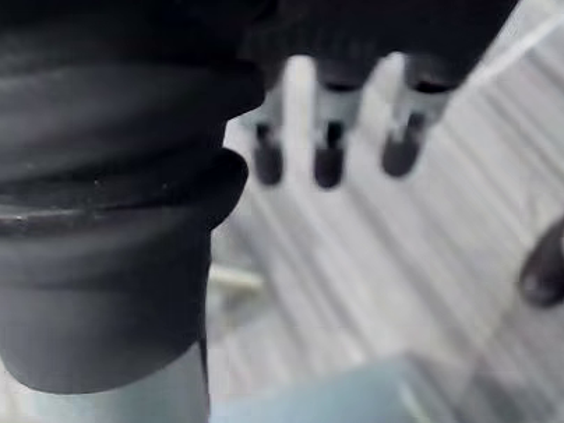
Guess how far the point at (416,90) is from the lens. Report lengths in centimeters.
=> About 13.0 centimeters.
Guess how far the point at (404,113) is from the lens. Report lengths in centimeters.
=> About 14.5 centimeters.
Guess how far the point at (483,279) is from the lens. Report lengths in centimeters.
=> About 56.5 centimeters.
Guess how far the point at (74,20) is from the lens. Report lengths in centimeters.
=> About 4.4 centimeters.
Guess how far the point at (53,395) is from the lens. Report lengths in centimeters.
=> About 6.6 centimeters.
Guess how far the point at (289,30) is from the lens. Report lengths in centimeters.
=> About 7.9 centimeters.
